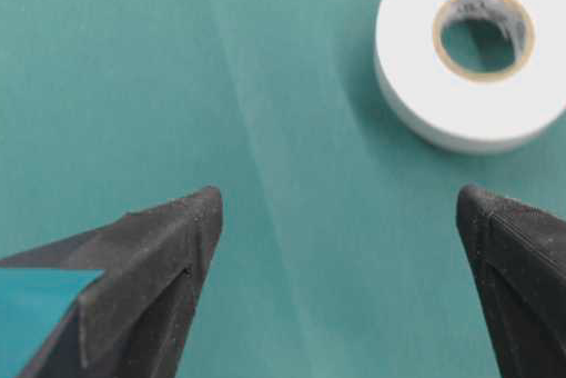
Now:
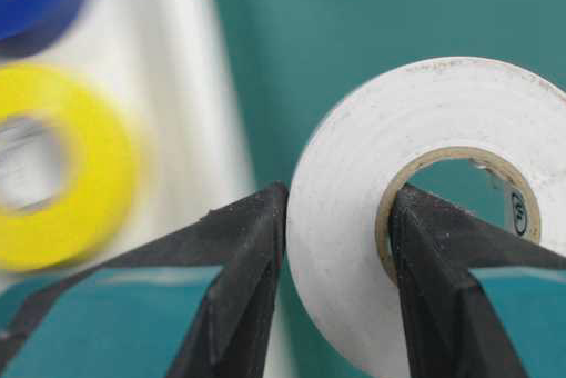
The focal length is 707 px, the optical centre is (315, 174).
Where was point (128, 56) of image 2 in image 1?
out of view
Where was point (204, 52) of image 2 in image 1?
out of view
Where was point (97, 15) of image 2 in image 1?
out of view
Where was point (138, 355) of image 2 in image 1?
on the gripper
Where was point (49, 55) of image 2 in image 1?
out of view
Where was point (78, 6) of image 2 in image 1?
out of view
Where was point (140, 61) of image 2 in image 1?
out of view
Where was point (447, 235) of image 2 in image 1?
on the gripper
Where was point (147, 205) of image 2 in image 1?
out of view
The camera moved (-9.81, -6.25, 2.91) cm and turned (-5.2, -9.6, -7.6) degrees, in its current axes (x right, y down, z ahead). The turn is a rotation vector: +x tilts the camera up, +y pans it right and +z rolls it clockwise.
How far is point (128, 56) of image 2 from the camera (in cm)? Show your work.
Match in image 1: out of view, so can't triangulate
Depth by eye ≈ 27.1 cm
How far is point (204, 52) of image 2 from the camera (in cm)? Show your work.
Match in image 1: out of view, so can't triangulate
Depth by eye ≈ 22.2 cm
